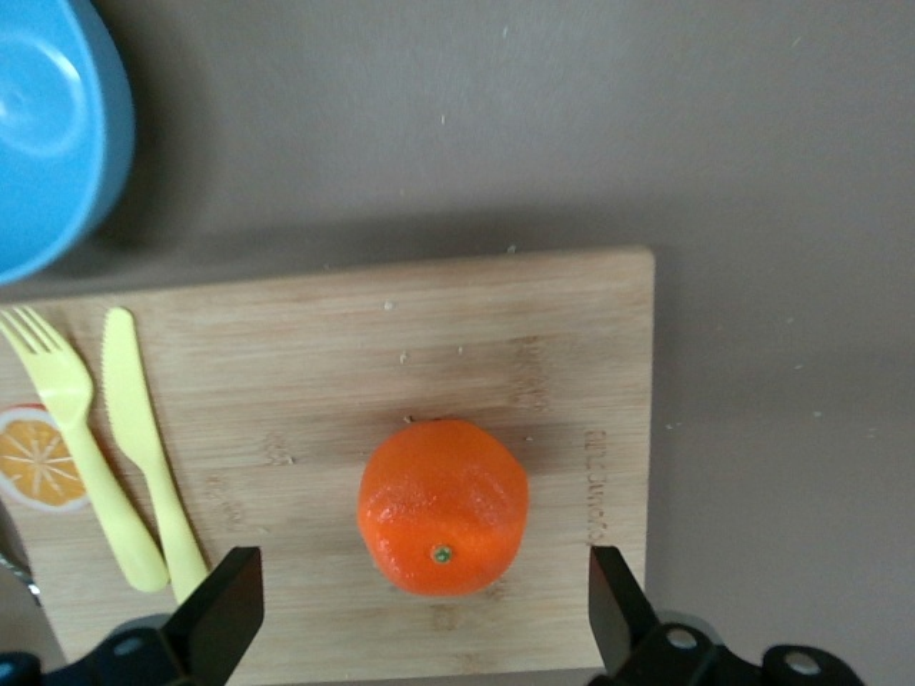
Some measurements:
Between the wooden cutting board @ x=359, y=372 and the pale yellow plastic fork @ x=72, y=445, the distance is 0.140 meters.
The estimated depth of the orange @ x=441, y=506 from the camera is 0.215 meters.
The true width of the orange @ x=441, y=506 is 0.071 meters.
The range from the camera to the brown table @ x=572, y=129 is 0.229 meters.
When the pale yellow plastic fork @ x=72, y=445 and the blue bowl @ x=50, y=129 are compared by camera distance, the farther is the pale yellow plastic fork.
